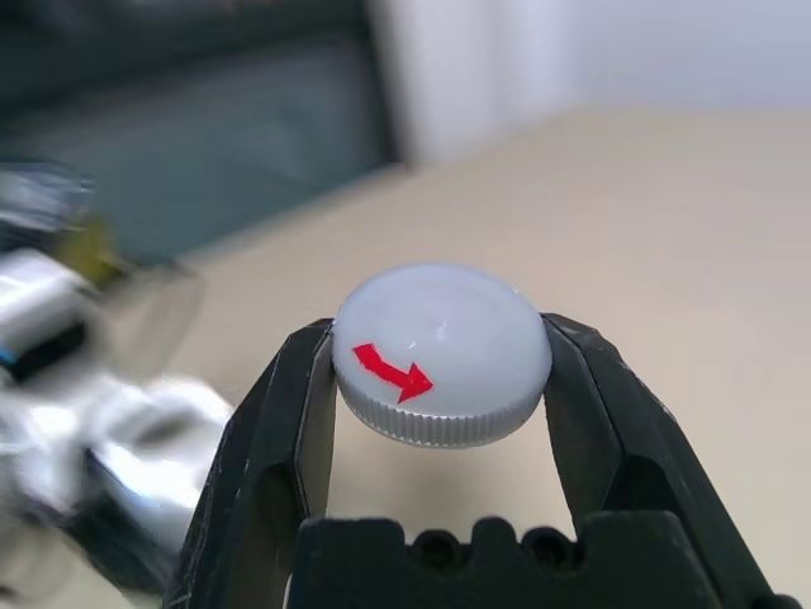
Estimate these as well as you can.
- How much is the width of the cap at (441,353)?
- 52 millimeters
